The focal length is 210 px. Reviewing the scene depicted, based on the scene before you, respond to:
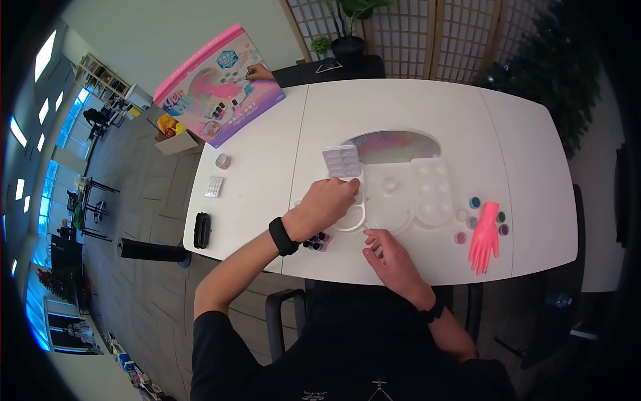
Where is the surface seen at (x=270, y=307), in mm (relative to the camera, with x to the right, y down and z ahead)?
(-125, 299, 481)

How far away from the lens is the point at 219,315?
0.266 metres

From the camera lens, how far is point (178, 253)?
59.59 inches

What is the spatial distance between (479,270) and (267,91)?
78.4 cm

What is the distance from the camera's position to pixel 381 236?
36.4 centimetres

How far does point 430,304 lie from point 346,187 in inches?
11.06

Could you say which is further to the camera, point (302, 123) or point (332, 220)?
point (302, 123)

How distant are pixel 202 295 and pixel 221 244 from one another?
10.79 inches

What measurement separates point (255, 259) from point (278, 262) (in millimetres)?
192

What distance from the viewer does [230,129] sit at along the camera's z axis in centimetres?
64.0

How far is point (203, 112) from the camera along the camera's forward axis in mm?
521

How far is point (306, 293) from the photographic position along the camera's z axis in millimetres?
670

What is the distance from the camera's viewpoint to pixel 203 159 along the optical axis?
2.231 feet

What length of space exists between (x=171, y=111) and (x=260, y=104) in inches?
11.77

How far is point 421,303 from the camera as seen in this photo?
30.8cm

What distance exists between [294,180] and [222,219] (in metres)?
0.254

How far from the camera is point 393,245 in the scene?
1.147ft

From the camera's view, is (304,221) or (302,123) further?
(302,123)

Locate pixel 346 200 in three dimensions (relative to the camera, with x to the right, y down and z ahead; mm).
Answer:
(53, 9, 367)

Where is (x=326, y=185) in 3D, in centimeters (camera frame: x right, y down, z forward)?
(1.6, -1.8, 36.5)
